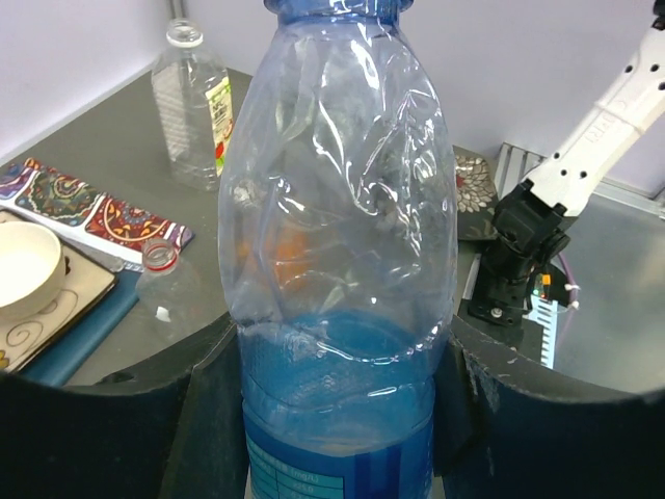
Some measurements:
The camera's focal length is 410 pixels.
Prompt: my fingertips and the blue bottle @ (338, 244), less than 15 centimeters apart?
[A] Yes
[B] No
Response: [A]

